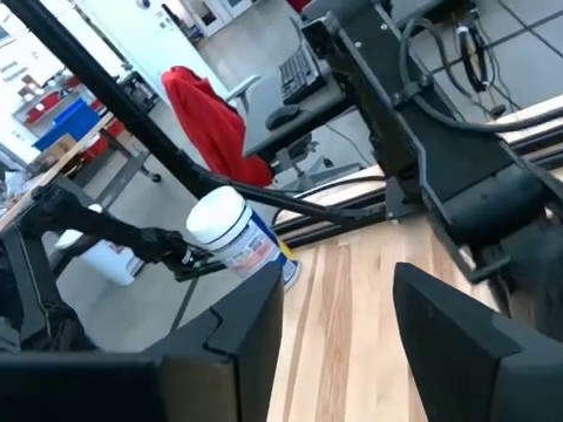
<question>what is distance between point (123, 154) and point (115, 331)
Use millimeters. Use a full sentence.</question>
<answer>In the real scene, point (123, 154) and point (115, 331) are separated by 1974 mm, point to point.</answer>
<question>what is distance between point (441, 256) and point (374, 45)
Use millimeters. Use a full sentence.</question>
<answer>In the real scene, point (441, 256) and point (374, 45) are separated by 380 mm, point to point.</answer>
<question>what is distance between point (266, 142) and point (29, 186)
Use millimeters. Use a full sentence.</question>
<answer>In the real scene, point (266, 142) and point (29, 186) are separated by 2714 mm, point to point.</answer>
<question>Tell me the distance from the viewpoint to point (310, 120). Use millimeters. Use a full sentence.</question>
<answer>Seen from the camera, point (310, 120) lies at a depth of 1079 mm.</answer>
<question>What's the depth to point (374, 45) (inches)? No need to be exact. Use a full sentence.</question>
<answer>Along the camera's viewing axis, point (374, 45) is 11 in out.</answer>
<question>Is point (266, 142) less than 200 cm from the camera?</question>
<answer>Yes.</answer>
